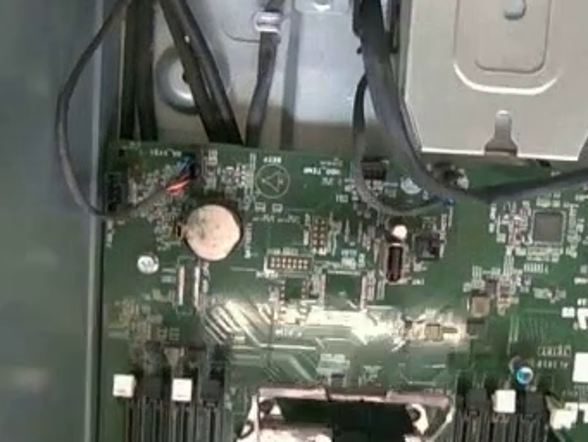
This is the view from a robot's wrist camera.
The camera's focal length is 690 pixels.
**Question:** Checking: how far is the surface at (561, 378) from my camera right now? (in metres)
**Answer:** 0.262 metres

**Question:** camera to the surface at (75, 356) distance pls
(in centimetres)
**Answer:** 24.3 centimetres

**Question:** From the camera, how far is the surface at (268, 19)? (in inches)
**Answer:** 9.8 inches

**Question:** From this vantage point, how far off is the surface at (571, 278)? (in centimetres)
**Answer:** 25.5 centimetres

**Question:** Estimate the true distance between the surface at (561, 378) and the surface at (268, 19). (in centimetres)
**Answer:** 17.6 centimetres

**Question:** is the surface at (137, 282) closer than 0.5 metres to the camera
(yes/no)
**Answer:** yes

